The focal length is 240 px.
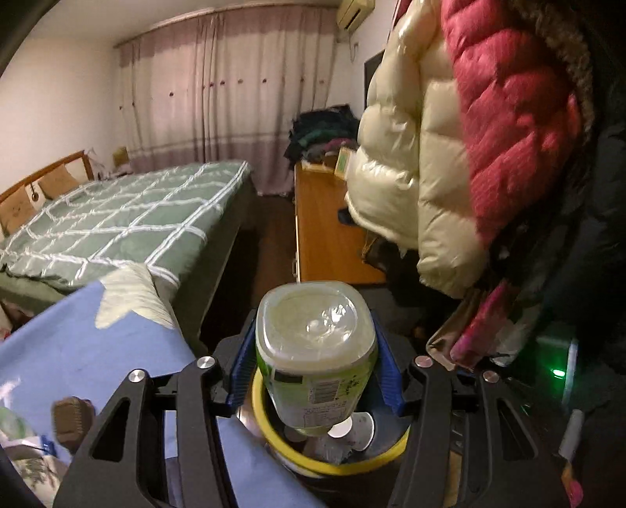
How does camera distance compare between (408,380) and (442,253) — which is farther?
(442,253)

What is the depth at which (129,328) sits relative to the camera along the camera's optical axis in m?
0.264

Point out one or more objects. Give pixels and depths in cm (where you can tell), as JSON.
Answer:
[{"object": "clear plastic bottle", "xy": [314, 351]}, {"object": "bed", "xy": [117, 219], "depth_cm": 102.1}, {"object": "yellow-rimmed trash bin", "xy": [262, 422], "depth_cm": 23.1}]

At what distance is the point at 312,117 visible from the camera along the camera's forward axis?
7.578 ft

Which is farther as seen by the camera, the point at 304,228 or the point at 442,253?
the point at 304,228

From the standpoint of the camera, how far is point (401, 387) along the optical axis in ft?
0.214

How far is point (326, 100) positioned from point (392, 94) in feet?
9.183

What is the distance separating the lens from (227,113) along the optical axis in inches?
93.28

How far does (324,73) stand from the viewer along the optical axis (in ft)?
7.454

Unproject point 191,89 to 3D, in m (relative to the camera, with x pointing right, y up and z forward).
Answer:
(-1.442, 2.043, 2.129)

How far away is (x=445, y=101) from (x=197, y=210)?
1.096 m

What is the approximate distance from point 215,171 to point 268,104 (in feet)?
4.334

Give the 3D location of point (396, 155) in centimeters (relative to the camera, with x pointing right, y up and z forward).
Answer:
(12.2, 14.5, 30.6)

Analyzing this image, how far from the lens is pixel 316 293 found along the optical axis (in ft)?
0.351

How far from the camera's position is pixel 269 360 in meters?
0.083

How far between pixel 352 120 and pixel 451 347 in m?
2.234

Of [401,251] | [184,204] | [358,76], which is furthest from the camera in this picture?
[358,76]

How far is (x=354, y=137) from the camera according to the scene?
1.992 m
